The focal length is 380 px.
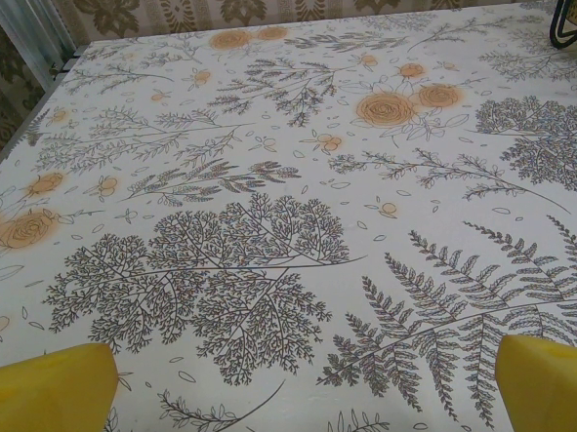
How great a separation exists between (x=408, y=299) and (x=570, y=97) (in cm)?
20.2

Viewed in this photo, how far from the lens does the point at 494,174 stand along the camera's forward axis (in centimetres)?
21.6

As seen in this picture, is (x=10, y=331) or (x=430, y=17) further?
(x=430, y=17)

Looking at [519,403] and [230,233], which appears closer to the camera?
[519,403]

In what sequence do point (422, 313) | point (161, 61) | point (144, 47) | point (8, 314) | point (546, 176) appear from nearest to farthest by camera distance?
point (422, 313)
point (8, 314)
point (546, 176)
point (161, 61)
point (144, 47)

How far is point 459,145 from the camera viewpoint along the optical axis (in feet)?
0.771

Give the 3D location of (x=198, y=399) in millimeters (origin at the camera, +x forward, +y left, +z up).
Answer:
(154, 37, -75)

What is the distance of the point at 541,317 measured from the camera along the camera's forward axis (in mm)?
160

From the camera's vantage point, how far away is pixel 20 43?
396 mm

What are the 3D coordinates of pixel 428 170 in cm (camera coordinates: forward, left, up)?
(22.4, -8.3, 2.7)

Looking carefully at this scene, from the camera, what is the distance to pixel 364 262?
0.615ft

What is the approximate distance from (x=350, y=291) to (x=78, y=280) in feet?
0.461

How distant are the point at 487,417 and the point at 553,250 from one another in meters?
0.091

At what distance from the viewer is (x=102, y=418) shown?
0.090 m

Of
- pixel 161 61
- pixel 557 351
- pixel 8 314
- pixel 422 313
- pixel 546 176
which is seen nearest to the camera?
pixel 557 351

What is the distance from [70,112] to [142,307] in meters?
0.206

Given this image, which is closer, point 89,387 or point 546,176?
point 89,387

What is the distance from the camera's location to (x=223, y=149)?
0.839 feet

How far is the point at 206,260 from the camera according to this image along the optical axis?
0.198 metres

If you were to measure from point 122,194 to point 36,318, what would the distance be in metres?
0.084

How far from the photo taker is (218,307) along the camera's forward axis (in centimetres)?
18.0

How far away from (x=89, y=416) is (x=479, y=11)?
1.384 feet

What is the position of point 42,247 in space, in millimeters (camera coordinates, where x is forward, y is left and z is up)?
(217, 140, -18)
